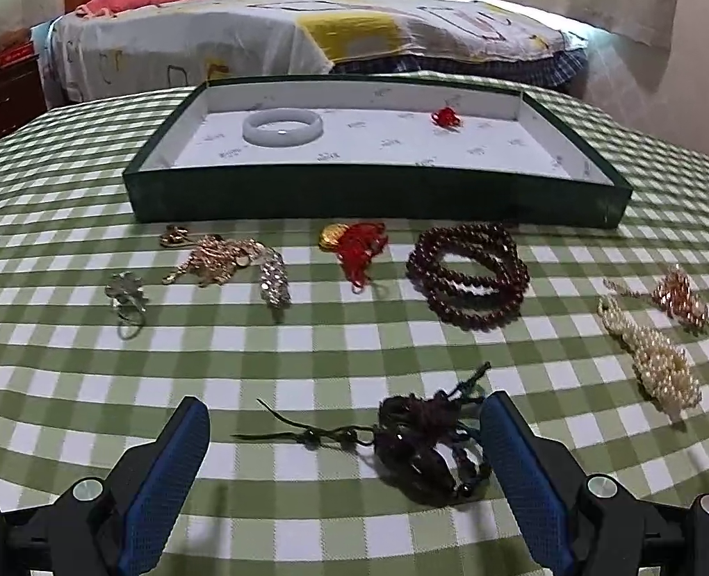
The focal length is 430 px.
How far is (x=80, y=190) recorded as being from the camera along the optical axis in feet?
0.90

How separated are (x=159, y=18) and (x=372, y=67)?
22.57 inches

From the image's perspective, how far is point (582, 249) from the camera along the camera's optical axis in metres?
0.24

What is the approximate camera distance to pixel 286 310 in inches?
7.57

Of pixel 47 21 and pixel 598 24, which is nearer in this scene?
pixel 598 24

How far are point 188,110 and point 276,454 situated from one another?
307mm

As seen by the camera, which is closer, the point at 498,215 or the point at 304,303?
the point at 304,303

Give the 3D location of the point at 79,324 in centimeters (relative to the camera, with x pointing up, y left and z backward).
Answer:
(-1.7, 13.4, -17.7)

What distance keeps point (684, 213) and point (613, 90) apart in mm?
1543

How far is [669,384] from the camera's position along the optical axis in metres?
0.15

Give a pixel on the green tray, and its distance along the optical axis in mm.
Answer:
[375,205], 244 mm

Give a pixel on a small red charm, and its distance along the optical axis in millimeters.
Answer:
(446, 116), 364 millimeters

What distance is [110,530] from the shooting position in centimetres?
6.1

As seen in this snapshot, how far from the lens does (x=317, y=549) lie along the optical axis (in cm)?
11.4

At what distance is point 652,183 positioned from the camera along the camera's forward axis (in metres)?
0.34

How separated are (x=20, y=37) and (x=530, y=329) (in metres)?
2.35

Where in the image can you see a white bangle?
(283, 128)

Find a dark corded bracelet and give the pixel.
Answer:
(422, 448)

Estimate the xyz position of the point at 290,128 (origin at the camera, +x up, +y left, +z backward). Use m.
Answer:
(0.138, 0.055, -0.350)

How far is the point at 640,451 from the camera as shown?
139 millimetres

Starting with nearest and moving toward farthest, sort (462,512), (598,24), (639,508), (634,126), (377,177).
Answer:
1. (639,508)
2. (462,512)
3. (377,177)
4. (598,24)
5. (634,126)
